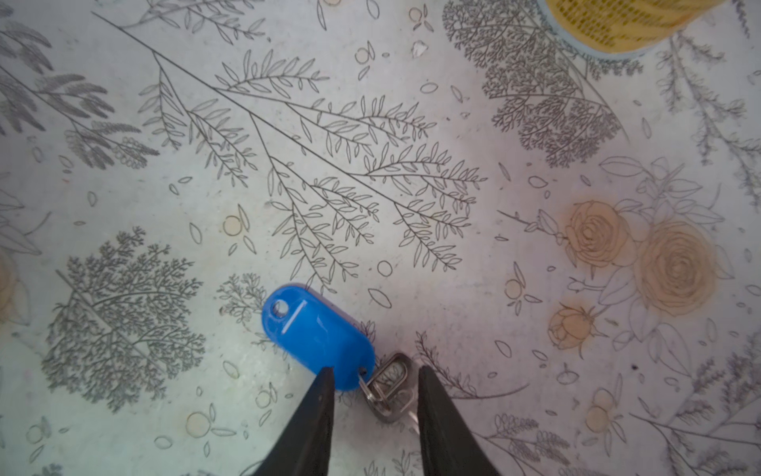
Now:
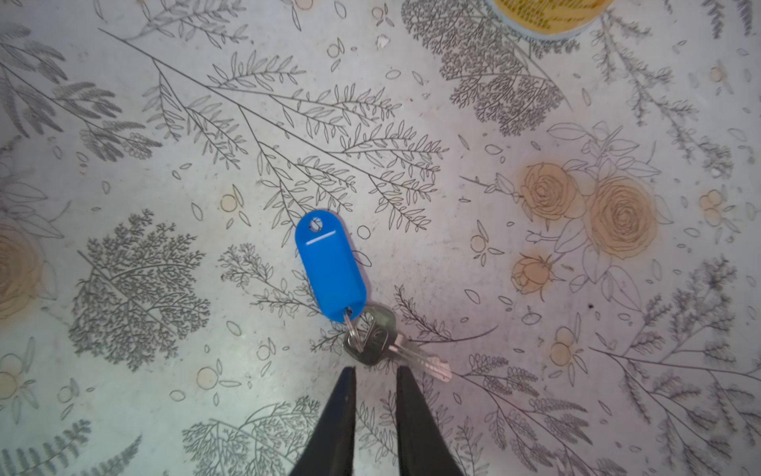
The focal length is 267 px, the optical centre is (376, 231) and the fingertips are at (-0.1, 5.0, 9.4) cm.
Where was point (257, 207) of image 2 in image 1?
[265, 232]
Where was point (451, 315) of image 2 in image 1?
[478, 368]
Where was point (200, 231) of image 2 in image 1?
[198, 256]
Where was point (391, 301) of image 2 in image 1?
[410, 349]
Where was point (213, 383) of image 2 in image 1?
[204, 431]
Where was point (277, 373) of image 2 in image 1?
[278, 423]
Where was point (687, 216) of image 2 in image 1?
[750, 272]
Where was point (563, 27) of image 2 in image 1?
[628, 46]
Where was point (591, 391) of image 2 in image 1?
[629, 463]
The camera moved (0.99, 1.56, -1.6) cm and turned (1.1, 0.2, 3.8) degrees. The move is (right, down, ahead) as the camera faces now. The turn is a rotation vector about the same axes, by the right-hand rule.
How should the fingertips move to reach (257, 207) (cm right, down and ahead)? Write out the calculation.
In image 1: (265, 232)
Lens distortion: small
Without the rotation = (265, 232) rotated by (-1.1, -0.2, -3.8) degrees = (264, 245)
Shift in y = 245 − 207 = 38 px
Pixels from centre = 245 − 231 = 14 px
Depth = (focal length × move down − pixels from centre × move ahead) ÷ shift = (267 × 1.56 − 14 × (-1.6)) ÷ 38 = (416.52 − (-22.4)) ÷ 38 = 438.92 ÷ 38 = 11.6 cm
Right of the camera = (x − centre x) × depth ÷ focal length = (257 − 376) × 11.6 ÷ 267 = -5.2 cm
Down from the camera = (y − centre y) × depth ÷ focal length = (207 − 231) × 11.6 ÷ 267 = -1.0 cm
From the fingertips = (right, down, depth) − fingertips = (-5.2, -1.0, 11.6) − (-0.1, 5.0, 9.4) = (-5.1, -6.0, 2.2) cm
Would closing now pinch that exact spot? no
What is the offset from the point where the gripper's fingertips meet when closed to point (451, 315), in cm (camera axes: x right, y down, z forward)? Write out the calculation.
In image 1: (478, 368)
Lens distortion: small
Without the rotation = (478, 368) rotated by (-1.1, -0.2, -3.8) degrees = (487, 367)
Shift in y = 367 − 315 = 52 px
Pixels from centre = 367 − 231 = 136 px
Depth = (focal length × move down − pixels from centre × move ahead) ÷ shift = (267 × 1.56 − 136 × (-1.6)) ÷ 52 = (416.52 − (-217.6)) ÷ 52 = 634.12 ÷ 52 = 12.2 cm
Right of the camera ≈ 3.4 cm
Down from the camera ≈ 3.6 cm
From the fingertips = (right, down, depth) − fingertips = (3.4, 3.6, 12.2) − (-0.1, 5.0, 9.4) = (3.5, -1.4, 2.8) cm
Would closing now pinch that exact spot? no
